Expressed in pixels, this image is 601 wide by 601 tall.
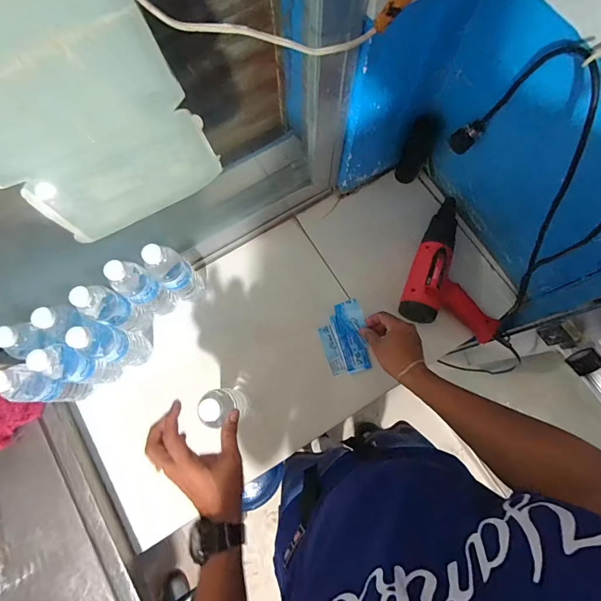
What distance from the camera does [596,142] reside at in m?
0.482

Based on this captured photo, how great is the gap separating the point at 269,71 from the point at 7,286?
62.2 centimetres

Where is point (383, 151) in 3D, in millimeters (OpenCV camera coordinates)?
(171, -307, 749)

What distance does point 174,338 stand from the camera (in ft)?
2.401

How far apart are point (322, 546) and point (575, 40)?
0.643m

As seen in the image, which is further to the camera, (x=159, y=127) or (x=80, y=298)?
(x=80, y=298)

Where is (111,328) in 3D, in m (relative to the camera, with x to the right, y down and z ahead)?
(-0.313, 0.046, 0.602)

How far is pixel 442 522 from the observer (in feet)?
1.133

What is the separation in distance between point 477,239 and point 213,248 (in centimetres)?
55.6

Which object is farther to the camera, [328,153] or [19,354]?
[328,153]

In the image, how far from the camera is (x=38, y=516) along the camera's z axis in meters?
0.626

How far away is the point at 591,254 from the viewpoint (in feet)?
1.783

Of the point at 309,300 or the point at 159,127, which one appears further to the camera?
the point at 309,300

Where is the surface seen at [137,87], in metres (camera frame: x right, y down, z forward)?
(-0.173, -0.226, 0.386)

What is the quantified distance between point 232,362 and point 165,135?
426 mm

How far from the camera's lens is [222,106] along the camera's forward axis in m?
0.833

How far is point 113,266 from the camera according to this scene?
1.828 ft

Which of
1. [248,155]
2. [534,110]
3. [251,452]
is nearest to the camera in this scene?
[534,110]

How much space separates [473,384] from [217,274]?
70.9cm

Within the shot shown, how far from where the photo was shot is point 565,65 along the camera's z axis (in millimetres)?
453

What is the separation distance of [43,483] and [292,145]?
82.5 centimetres

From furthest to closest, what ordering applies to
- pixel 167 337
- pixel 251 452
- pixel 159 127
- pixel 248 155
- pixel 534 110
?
pixel 248 155
pixel 167 337
pixel 251 452
pixel 534 110
pixel 159 127

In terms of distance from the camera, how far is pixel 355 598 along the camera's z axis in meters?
0.280
